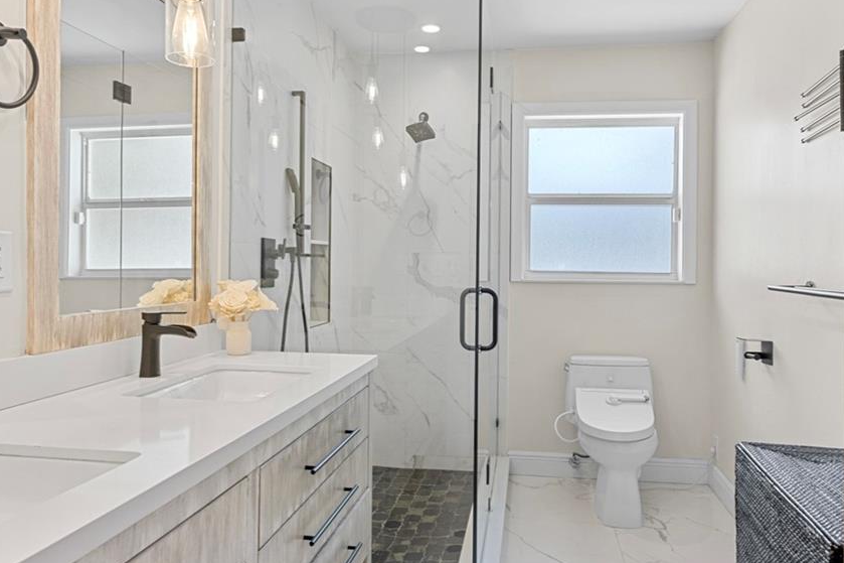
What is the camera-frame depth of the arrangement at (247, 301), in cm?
204.7
